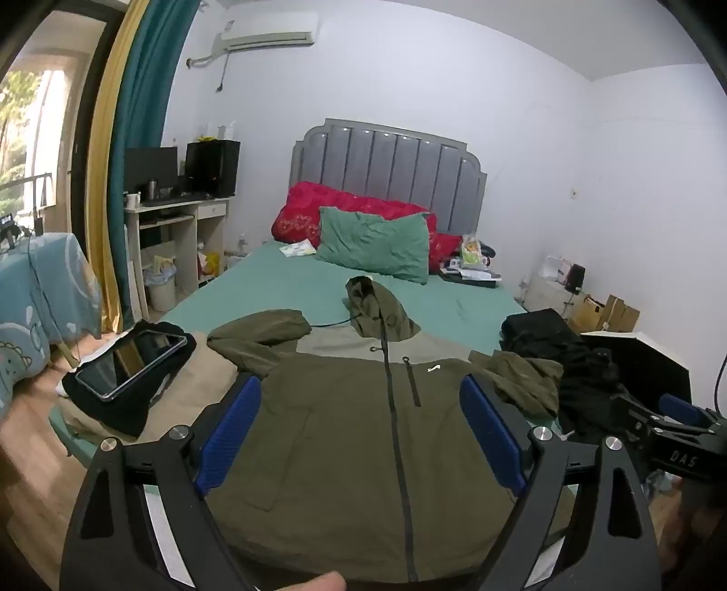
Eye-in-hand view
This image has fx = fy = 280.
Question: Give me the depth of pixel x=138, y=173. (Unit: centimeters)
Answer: 118.5 centimeters.

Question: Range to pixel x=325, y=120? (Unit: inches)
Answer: 68.1 inches.

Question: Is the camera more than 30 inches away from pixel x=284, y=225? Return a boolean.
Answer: True

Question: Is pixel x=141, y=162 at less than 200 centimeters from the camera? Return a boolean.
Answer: True

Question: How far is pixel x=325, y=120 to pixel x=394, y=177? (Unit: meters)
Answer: 0.667 meters.

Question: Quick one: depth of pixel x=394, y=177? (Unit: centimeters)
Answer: 186.8 centimeters.

